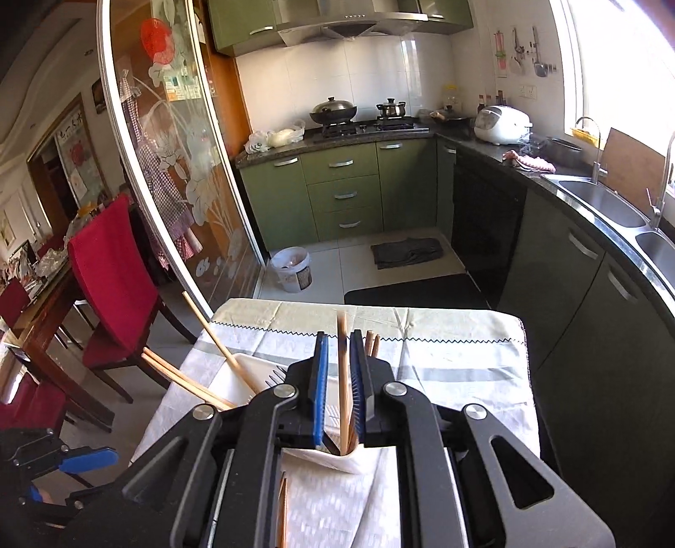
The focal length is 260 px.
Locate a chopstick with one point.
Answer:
[343, 380]

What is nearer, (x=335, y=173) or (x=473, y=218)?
(x=473, y=218)

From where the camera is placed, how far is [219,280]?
1.171 m

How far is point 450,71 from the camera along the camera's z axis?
1.446 m

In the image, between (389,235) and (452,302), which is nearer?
(452,302)

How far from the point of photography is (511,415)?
0.256 meters

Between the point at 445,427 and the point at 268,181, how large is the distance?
168.7cm

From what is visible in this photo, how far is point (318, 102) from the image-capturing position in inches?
65.34

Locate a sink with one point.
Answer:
[599, 202]

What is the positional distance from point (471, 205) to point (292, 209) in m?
1.117

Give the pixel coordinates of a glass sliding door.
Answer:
[169, 169]

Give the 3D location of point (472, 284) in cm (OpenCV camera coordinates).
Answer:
(80.2, 3.7, 137.5)

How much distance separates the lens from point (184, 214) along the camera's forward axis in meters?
0.921

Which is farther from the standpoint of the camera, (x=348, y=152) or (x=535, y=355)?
(x=348, y=152)

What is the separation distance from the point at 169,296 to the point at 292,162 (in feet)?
4.812

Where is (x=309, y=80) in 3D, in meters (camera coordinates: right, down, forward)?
(-0.198, -1.499, 1.545)

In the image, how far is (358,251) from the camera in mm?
1849

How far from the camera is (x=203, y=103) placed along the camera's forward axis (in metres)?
1.052

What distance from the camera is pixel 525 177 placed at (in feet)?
2.223

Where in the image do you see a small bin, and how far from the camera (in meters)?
[291,270], 1.516 meters

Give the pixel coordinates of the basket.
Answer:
[350, 464]

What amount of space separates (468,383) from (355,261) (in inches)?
58.57

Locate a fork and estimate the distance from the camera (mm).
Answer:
(276, 373), 216 mm
